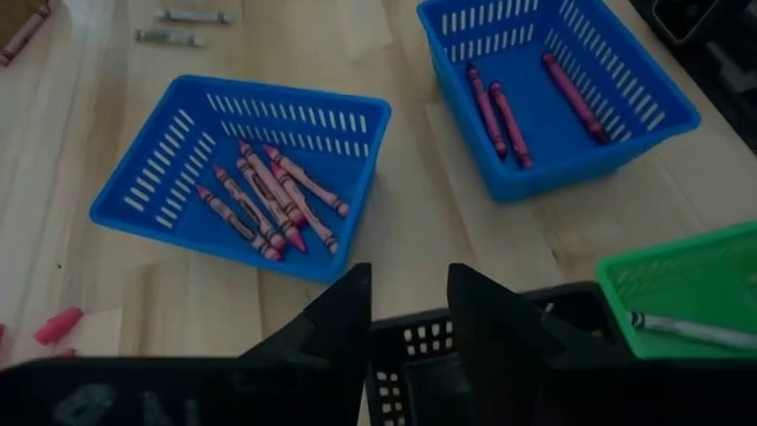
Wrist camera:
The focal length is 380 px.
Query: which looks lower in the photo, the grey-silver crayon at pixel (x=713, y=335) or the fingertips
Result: The grey-silver crayon at pixel (x=713, y=335)
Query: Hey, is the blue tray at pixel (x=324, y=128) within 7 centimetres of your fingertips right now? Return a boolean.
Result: False
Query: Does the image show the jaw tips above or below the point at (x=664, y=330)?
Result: Above
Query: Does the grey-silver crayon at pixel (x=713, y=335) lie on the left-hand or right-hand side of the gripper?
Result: right
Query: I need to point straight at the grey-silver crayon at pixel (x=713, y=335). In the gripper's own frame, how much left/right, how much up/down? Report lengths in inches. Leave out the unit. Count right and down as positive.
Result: 6.4, 2.8
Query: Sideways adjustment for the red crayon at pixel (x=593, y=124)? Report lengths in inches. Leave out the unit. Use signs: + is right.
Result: 5.3
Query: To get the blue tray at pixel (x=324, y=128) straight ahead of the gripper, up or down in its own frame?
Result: up
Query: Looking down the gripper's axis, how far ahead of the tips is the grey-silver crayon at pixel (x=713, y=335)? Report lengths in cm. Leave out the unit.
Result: 6.9
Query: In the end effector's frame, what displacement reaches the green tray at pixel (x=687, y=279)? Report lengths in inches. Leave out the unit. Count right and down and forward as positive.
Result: 6.2, 1.9, 3.5
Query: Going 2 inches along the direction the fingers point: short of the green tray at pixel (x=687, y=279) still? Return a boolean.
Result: True
